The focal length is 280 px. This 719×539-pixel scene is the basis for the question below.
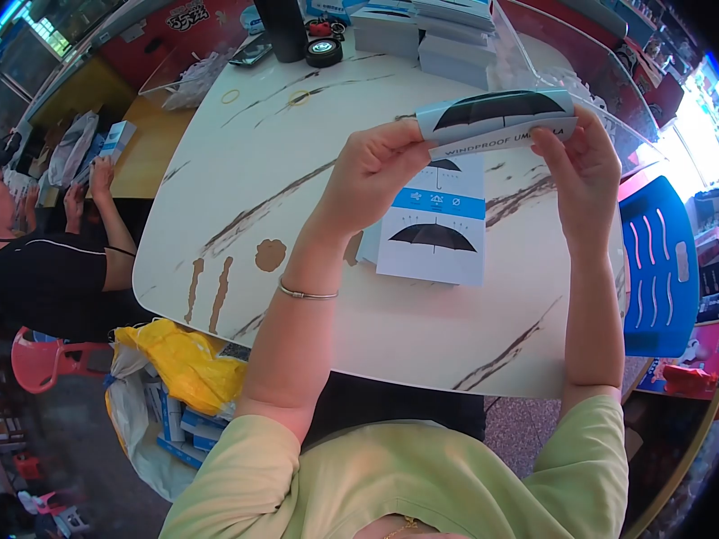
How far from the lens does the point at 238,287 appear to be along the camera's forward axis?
12.88 inches

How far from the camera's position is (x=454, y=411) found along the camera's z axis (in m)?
0.384

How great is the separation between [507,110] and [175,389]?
40.1 centimetres

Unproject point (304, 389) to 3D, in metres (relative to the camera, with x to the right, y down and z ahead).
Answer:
(-0.055, 0.122, 0.259)

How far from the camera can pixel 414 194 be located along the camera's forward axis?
310mm

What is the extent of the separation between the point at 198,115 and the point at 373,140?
1.404 feet

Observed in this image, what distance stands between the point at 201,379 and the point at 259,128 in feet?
1.217

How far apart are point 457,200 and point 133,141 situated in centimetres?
102.5

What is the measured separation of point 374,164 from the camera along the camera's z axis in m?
0.188

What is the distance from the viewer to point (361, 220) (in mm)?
200

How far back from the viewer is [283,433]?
0.719ft

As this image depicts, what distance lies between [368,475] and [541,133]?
1.018 feet

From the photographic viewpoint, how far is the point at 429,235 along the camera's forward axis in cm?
30.1

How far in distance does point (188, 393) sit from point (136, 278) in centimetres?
23.2

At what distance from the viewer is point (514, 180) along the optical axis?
334mm

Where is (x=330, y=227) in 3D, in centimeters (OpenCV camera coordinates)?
(-2.2, -3.2, 20.8)

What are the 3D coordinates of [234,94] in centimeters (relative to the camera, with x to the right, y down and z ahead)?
(-22.7, -32.9, 39.9)

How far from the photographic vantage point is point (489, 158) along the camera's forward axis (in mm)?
345
